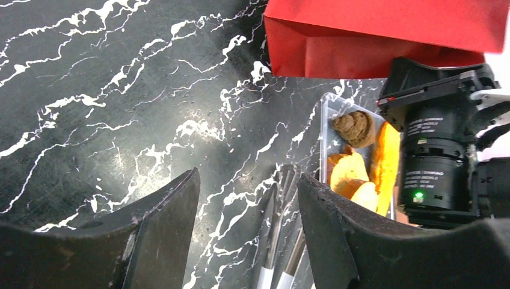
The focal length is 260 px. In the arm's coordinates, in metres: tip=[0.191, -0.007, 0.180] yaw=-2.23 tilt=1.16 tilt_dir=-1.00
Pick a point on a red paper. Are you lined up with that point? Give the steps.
Red paper: pixel (337, 38)
Where the gripper would land if lowered vertically: (156, 185)
Gap right in the image ≈ 0.174 m
Gap up in the image ≈ 0.180 m
Image right, in the arm's axes = (cos(yaw), sin(yaw)) = (cos(-2.23), sin(-2.23)) = (-0.612, -0.790)
Image up, in the arm's axes = (-sin(yaw), cos(yaw)) = (0.790, -0.612)
Move = gap right · image right + gap up · image up = 0.174 · (-0.612, -0.790) + 0.180 · (0.790, -0.612) = (0.036, -0.248) m
Goal = tip + move = (0.191, -0.007) + (0.036, -0.248) = (0.227, -0.255) m
Distance to move = √(0.036² + (-0.248)²) = 0.251 m
Lined up (within 0.02 m)? 0.251 ≥ 0.02, so no
